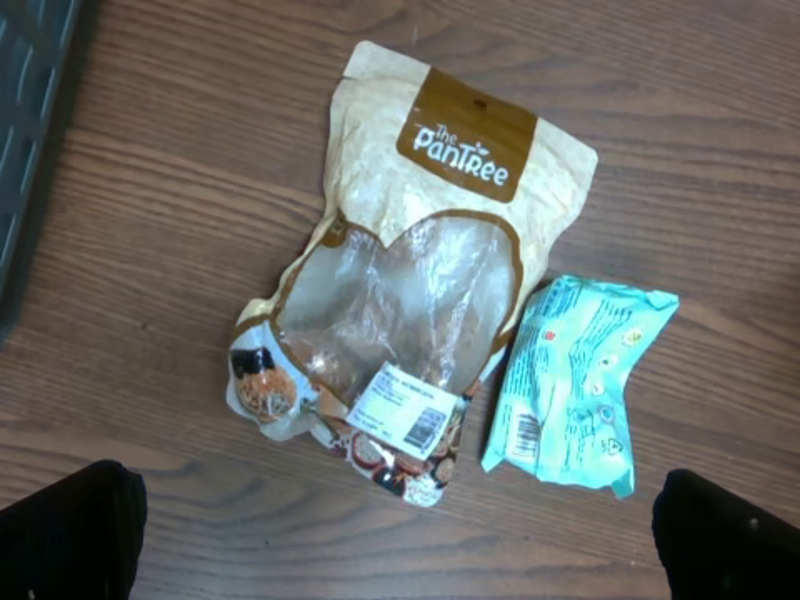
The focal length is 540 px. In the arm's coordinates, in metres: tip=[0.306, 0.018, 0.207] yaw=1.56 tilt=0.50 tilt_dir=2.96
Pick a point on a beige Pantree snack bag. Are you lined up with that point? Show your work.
Beige Pantree snack bag: at (365, 350)
Where the gripper would land: (358, 380)
Gap right in the picture ≈ 0.004 m
Gap up in the picture ≈ 0.015 m
Picture right, in the arm's axes = (cos(yaw), sin(yaw)) = (cos(1.56), sin(1.56)) = (0.011, 1.000)
Picture up, in the arm's axes = (-sin(yaw), cos(yaw)) = (-1.000, 0.011)
Move = gap right * picture right + gap up * picture up = 0.004 * (0.011, 1.000) + 0.015 * (-1.000, 0.011) = (-0.015, 0.004) m
New position = tip + move = (0.306, 0.018) + (-0.015, 0.004) = (0.291, 0.022) m
Distance to move = sqrt((-0.015)^2 + 0.004^2) = 0.016 m
Lined up (within 0.02 m)? 0.016 < 0.02, so yes
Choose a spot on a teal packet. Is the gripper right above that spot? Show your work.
Teal packet: at (595, 322)
Where the gripper would land: (358, 380)
Gap right in the picture ≈ 0.125 m
Gap up in the picture ≈ 0.031 m
Picture right, in the arm's axes = (cos(yaw), sin(yaw)) = (cos(1.56), sin(1.56)) = (0.011, 1.000)
Picture up, in the arm's axes = (-sin(yaw), cos(yaw)) = (-1.000, 0.011)
Move = gap right * picture right + gap up * picture up = 0.125 * (0.011, 1.000) + 0.031 * (-1.000, 0.011) = (-0.030, 0.125) m
New position = tip + move = (0.306, 0.018) + (-0.030, 0.125) = (0.276, 0.143) m
Distance to move = sqrt((-0.030)^2 + 0.125^2) = 0.129 m
Lined up (within 0.02 m)? 0.129 >= 0.02, so no
